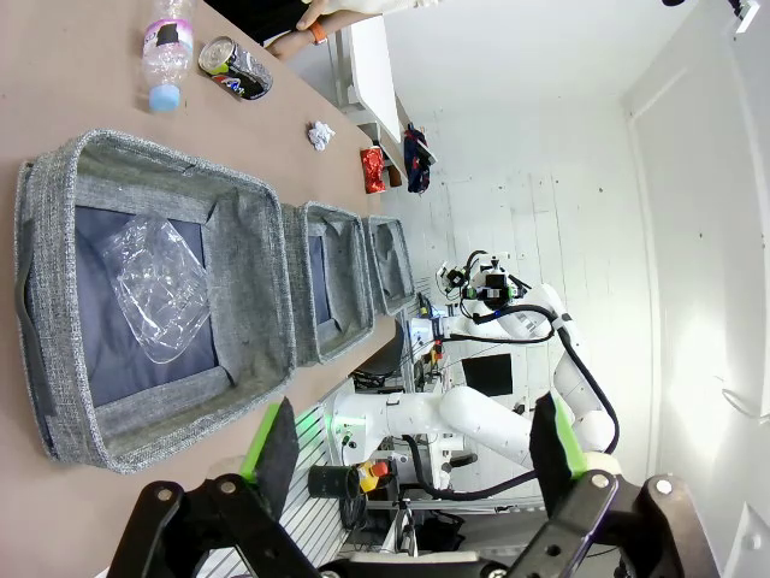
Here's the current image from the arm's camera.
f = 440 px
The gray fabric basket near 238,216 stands 0.088 m high.
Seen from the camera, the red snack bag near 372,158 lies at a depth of 1.129 m.
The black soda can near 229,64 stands 0.050 m high.
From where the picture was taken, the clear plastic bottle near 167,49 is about 0.342 m away.
